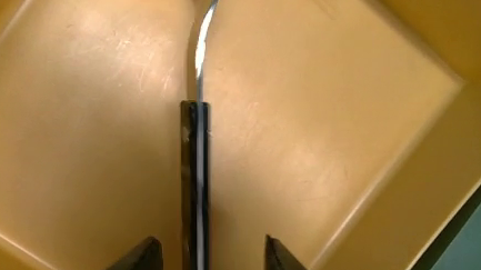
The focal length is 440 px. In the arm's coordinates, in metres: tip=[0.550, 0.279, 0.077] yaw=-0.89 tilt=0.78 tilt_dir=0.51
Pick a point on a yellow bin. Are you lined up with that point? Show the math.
Yellow bin: pixel (383, 60)
Where the gripper would land, going straight down: (198, 222)
Gap right in the picture: about 0.088 m
Gap up in the picture: about 0.075 m
Picture right, in the arm's axes = (cos(yaw), sin(yaw)) = (cos(-0.89), sin(-0.89)) = (0.629, -0.777)
Picture up, in the arm's axes = (-sin(yaw), cos(yaw)) = (0.777, 0.629)
Move = gap right * picture right + gap up * picture up = 0.088 * (0.629, -0.777) + 0.075 * (0.777, 0.629) = (0.114, -0.021) m
New position = tip + move = (0.550, 0.279) + (0.114, -0.021) = (0.664, 0.258) m
Length of the move = sqrt(0.114^2 + (-0.021)^2) = 0.116 m
Lined up (within 0.02 m)? 0.116 >= 0.02, so no
